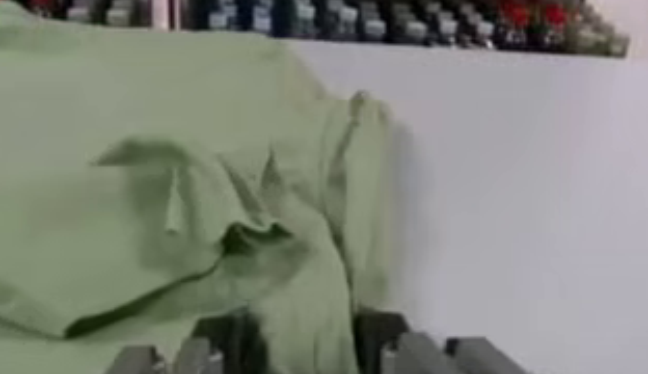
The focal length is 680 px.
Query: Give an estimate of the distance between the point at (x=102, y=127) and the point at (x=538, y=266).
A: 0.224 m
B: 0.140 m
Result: A
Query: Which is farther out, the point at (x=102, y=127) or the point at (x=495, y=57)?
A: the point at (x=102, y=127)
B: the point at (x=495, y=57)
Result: B
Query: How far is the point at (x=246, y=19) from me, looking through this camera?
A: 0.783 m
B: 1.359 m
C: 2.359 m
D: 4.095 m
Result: B
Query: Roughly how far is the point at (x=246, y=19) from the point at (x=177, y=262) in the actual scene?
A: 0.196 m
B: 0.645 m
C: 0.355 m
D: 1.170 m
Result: D
